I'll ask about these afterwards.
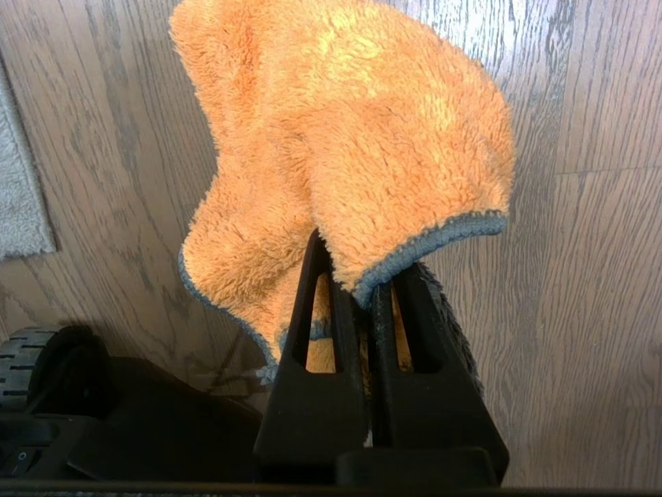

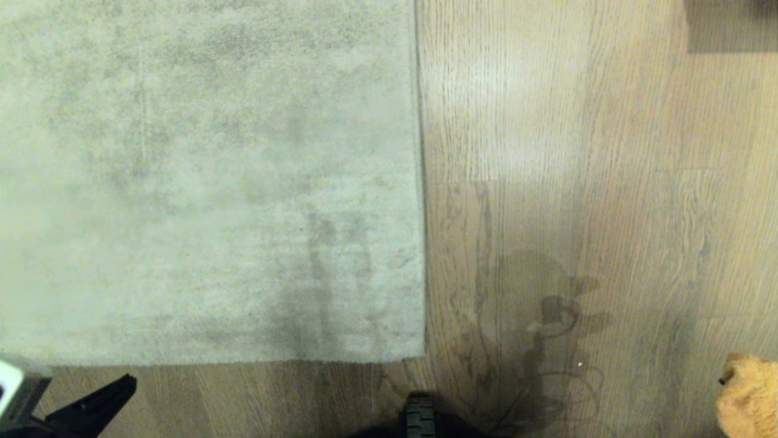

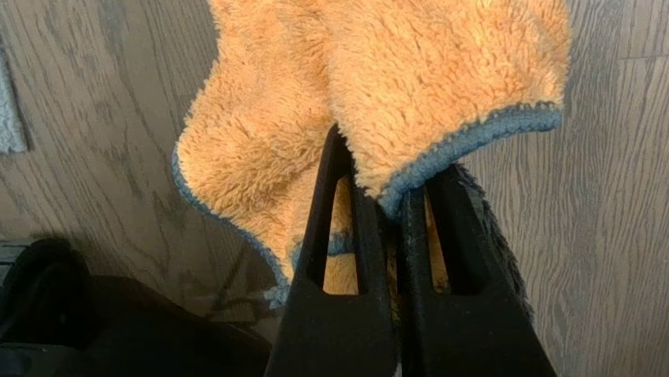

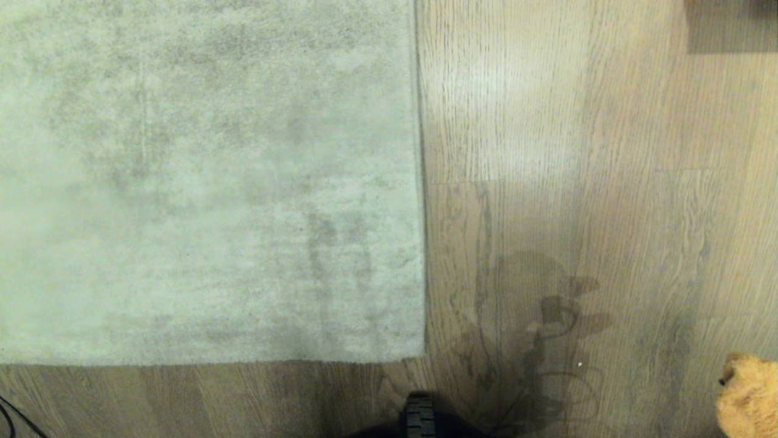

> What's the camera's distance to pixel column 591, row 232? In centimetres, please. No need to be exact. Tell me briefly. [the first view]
48cm from the camera.
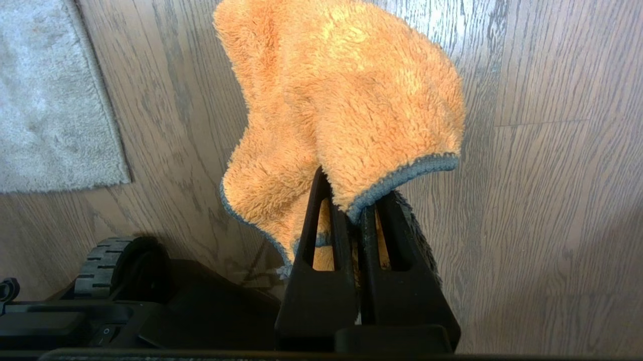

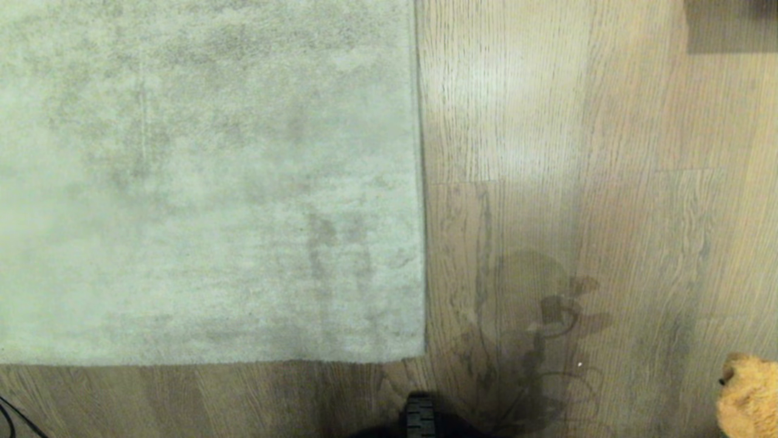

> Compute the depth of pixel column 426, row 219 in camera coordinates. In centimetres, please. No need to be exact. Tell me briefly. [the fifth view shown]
51cm, roughly.
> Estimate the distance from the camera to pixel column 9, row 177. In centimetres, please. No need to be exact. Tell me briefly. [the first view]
Estimated at 44cm.
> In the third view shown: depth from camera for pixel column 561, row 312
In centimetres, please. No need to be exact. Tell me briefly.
57cm from the camera.
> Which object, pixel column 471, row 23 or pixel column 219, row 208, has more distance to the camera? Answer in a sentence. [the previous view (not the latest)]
Pixel column 219, row 208 is further away.
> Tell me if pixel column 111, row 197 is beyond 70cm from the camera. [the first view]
nope
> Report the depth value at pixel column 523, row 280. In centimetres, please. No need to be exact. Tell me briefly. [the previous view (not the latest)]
55cm or so.
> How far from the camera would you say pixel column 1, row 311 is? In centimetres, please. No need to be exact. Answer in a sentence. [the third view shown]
It's 44cm away.
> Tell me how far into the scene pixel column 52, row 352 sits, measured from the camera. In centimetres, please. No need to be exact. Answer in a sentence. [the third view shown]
I'd say 38cm.
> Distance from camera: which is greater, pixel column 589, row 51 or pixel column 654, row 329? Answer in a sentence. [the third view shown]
That's pixel column 654, row 329.
